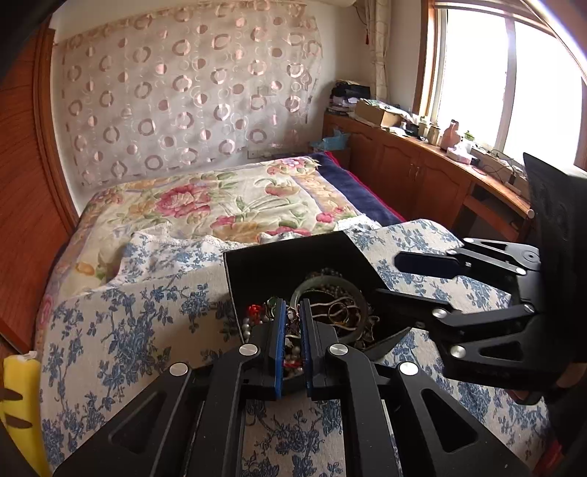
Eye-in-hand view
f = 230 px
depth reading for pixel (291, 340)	17.9 centimetres
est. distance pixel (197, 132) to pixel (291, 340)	190.6 centimetres
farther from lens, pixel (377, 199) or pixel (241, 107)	pixel (241, 107)
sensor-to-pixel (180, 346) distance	18.4 centimetres
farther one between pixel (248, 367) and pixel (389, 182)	pixel (389, 182)
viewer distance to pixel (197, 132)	156.3 centimetres
